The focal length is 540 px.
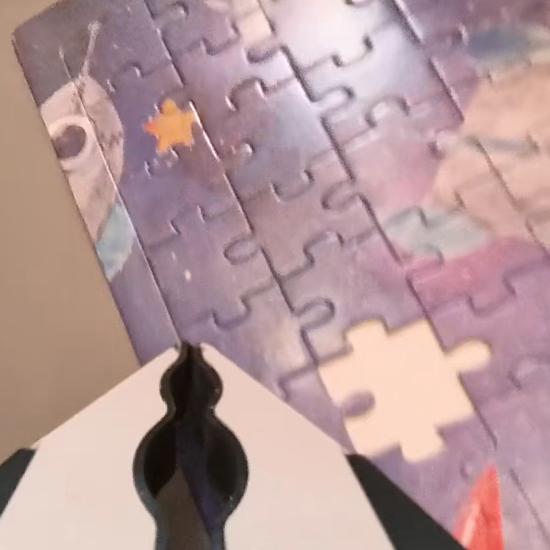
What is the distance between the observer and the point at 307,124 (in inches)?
6.82

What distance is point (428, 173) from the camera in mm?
164

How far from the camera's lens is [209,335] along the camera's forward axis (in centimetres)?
15.5

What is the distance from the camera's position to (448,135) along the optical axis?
16.7 cm

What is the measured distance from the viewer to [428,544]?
75 millimetres

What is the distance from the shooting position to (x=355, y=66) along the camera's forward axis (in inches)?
6.98

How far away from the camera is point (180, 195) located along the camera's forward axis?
17.1 cm
